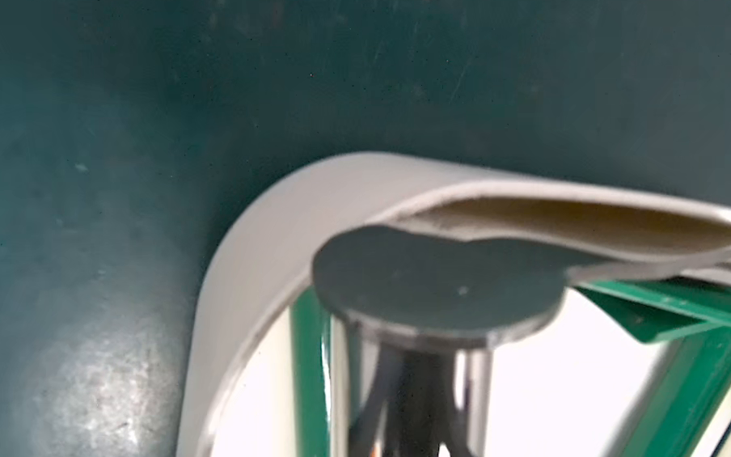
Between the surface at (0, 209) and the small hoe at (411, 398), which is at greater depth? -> the surface at (0, 209)
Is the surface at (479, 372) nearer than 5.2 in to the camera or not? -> Yes.
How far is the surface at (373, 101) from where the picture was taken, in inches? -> It's roughly 6.4 in from the lens.
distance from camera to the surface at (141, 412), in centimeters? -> Maybe 16.8 cm.
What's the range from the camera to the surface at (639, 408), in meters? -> It's about 0.229 m away.
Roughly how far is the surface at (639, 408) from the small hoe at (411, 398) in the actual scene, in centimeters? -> Somewhere around 19.0 cm.
